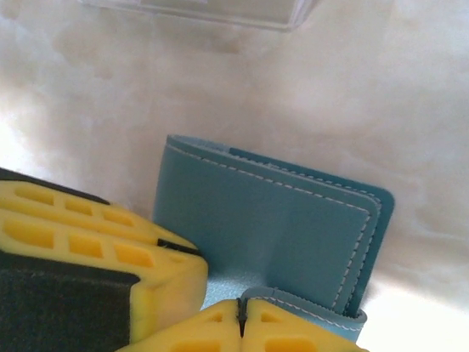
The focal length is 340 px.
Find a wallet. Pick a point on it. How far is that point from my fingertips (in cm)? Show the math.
Where the fingertips would meet: pixel (243, 318), depth ~ 9.3 cm
Wallet: pixel (287, 235), depth ~ 10.0 cm
Forward = object depth - fingertip depth = 10.0 - 9.3 = 0.7 cm
Right of the fingertips ~ 1.3 cm
Down from the fingertips ~ -2.3 cm
Total distance = sqrt(forward**2 + right**2 + down**2) = sqrt(0.7**2 + 1.3**2 + (-2.3)**2) = 2.7 cm
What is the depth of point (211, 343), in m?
0.07
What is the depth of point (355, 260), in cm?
9.6
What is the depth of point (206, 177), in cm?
10.8
